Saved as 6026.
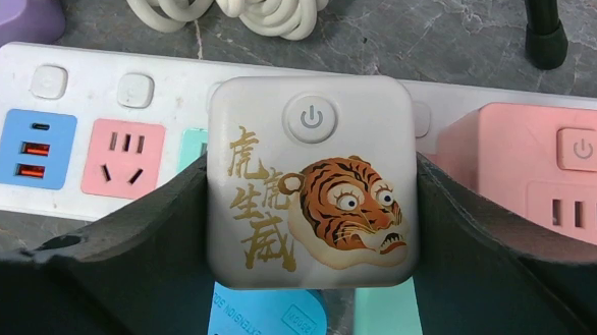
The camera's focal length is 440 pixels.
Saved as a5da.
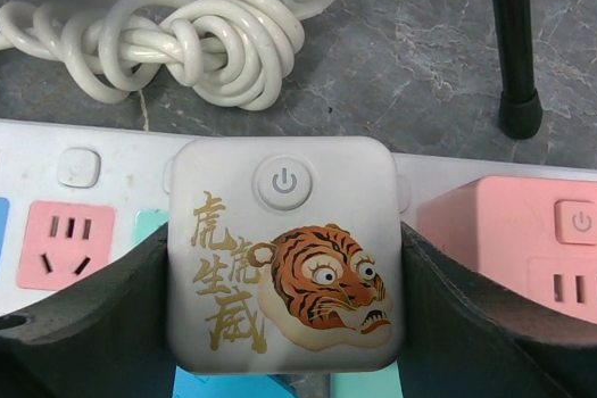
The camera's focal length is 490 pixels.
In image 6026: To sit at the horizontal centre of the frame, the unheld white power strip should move right.
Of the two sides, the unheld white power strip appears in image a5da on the left.
